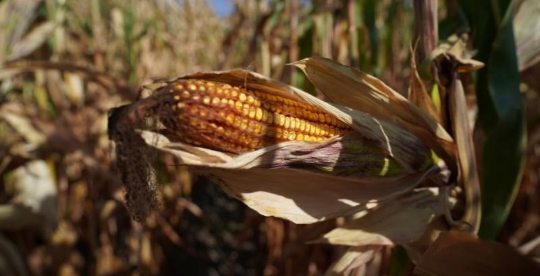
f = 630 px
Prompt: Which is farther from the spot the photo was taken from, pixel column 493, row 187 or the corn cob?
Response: Pixel column 493, row 187

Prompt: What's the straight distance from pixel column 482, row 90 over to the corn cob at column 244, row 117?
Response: 10.0 inches

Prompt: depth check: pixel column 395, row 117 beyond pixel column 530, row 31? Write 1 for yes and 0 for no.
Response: 0

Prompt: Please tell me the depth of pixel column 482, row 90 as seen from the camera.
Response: 21.1 inches

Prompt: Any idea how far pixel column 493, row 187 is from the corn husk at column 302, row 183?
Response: 7.1 inches

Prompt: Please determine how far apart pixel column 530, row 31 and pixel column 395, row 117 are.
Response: 7.0 inches

